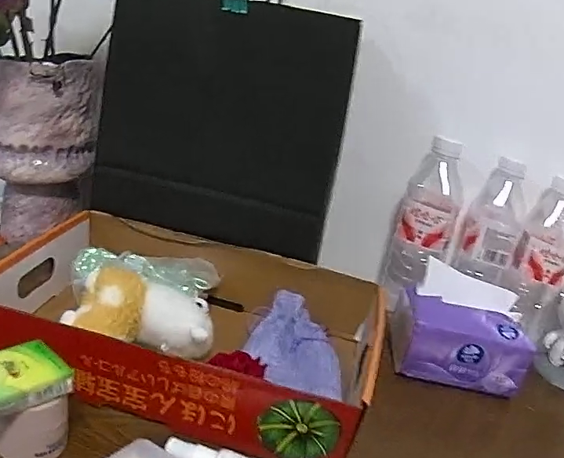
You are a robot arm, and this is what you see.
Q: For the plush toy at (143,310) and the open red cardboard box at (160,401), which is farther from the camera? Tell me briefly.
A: That would be the plush toy.
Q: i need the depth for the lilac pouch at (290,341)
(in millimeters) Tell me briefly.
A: That's 538 mm.
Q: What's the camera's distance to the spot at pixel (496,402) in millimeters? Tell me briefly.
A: Its depth is about 562 mm.
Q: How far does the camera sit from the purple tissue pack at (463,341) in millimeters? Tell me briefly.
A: The depth is 552 mm.
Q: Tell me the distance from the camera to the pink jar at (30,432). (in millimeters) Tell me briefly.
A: Depth: 340 mm.
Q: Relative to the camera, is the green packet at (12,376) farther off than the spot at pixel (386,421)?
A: No.
